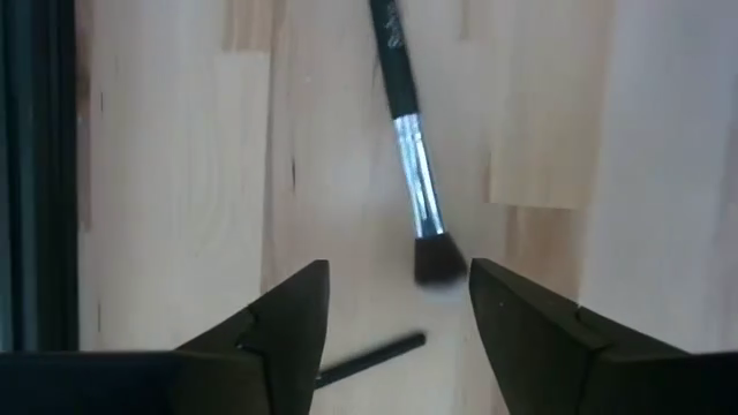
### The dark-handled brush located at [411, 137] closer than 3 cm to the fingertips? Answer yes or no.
No

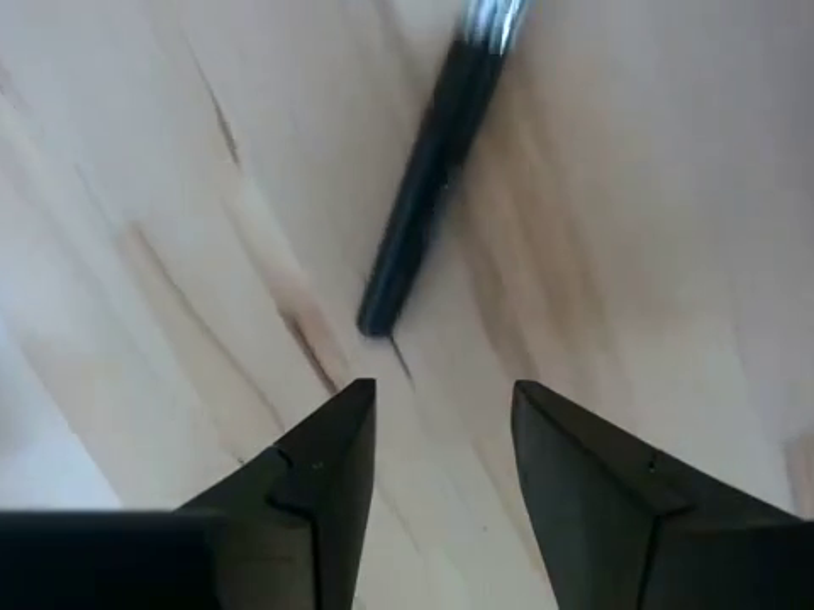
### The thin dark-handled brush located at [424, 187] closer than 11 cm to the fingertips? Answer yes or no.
Yes

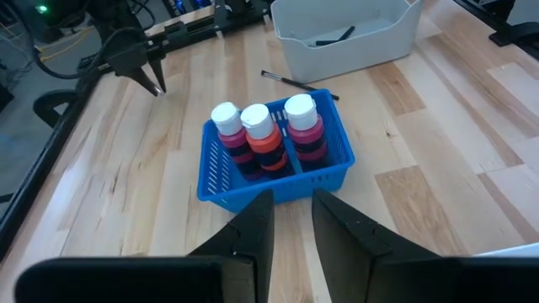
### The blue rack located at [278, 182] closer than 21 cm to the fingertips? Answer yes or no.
Yes

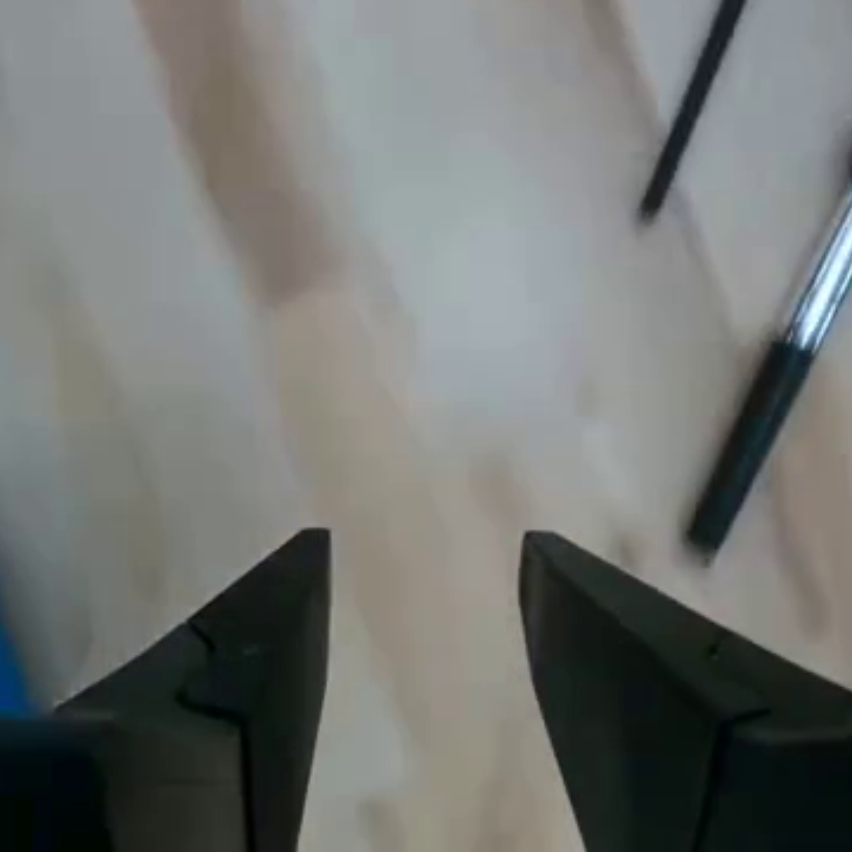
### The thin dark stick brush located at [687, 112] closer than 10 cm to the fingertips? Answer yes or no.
No

